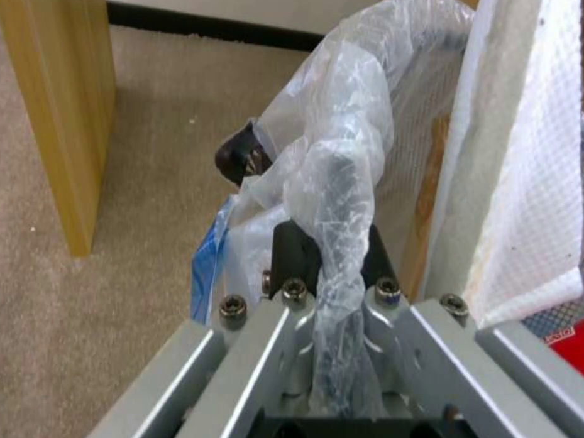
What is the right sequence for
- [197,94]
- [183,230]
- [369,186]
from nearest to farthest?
[369,186], [183,230], [197,94]

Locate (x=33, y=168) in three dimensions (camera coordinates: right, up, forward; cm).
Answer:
(-44.6, 6.5, 52.5)

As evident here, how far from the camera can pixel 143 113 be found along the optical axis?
673 millimetres

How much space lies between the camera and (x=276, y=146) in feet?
0.619

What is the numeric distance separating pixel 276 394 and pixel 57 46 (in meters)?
0.422

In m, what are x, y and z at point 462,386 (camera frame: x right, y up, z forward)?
(0.040, -0.030, 0.071)

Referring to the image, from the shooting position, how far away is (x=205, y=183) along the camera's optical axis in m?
0.600

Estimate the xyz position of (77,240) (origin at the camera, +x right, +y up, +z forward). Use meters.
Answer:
(-0.310, -0.023, 0.440)

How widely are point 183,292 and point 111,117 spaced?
366 millimetres

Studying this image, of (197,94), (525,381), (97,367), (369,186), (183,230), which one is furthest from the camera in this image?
(197,94)

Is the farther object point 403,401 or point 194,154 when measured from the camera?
point 194,154

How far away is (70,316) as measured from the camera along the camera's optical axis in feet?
1.335

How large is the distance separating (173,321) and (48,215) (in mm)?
249

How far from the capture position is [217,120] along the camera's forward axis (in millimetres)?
721

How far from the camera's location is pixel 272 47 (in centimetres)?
101.5

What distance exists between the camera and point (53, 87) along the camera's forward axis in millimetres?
341

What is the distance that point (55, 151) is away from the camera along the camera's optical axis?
369mm

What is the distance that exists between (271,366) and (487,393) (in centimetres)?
5.0

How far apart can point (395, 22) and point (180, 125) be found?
2.052ft

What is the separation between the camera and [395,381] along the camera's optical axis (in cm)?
9.6

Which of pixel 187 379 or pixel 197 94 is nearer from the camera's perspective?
pixel 187 379

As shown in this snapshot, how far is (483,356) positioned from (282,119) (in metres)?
0.136

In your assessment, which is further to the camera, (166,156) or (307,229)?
(166,156)
